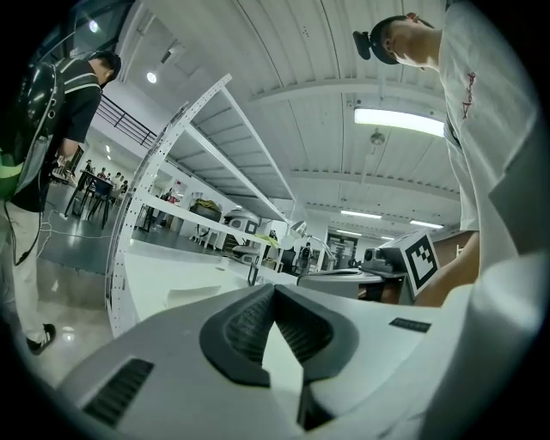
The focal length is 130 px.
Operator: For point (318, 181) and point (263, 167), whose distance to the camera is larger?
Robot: point (318, 181)
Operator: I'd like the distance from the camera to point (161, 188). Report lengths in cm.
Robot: 489
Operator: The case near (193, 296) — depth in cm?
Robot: 29
